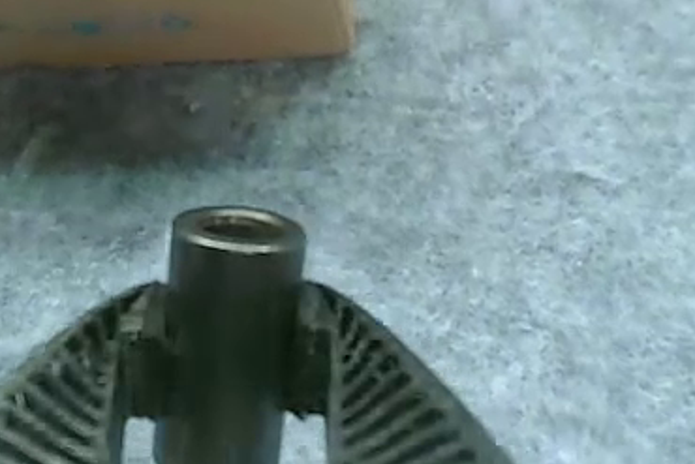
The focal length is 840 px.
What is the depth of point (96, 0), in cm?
18.6
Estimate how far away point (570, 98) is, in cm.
19.8
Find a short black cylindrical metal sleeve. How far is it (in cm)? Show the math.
Pixel: (237, 256)
Endpoints: (172, 345), (290, 354)
Apparent span = √((290 - 172)² + (354 - 345)²) = 118 px
True span ≈ 1.6 cm
Depth = focal length × true span / apparent span = 840 × 1.6 / 118 = 11.4 cm
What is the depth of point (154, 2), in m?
0.186
